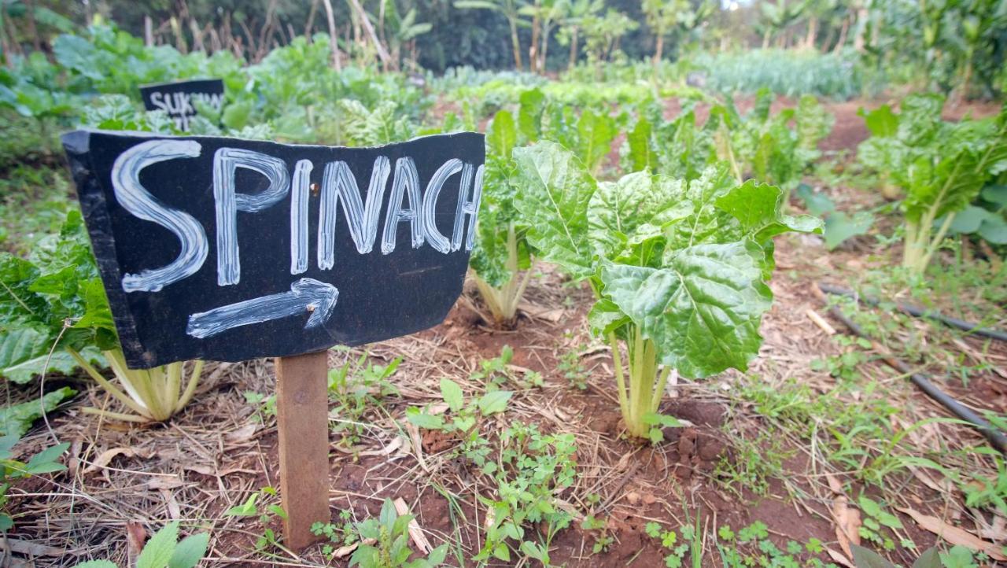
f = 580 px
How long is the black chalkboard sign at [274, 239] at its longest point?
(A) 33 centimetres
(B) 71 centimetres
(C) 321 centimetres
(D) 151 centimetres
A

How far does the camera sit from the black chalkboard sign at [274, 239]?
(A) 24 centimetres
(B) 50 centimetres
B

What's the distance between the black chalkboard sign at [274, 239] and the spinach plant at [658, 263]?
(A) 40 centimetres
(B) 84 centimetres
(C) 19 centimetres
A

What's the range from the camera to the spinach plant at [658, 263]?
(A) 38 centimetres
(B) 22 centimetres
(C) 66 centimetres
C

